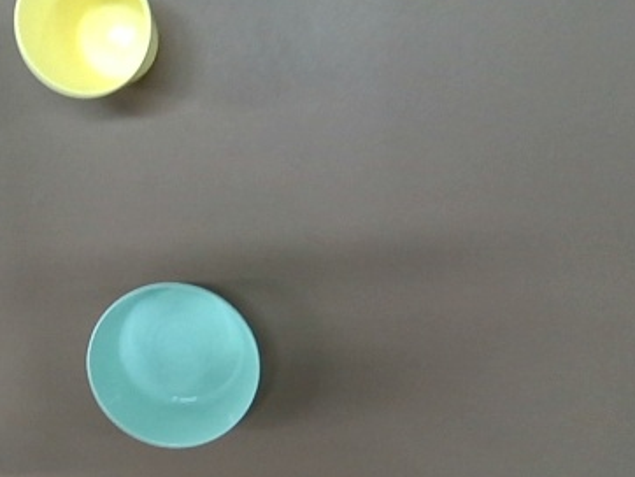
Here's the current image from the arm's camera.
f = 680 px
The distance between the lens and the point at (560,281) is 51 cm.
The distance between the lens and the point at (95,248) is 49 cm.
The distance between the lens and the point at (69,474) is 52 cm.
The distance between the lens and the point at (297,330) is 51 cm.
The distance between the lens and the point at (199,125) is 47 cm.
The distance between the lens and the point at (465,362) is 52 cm.
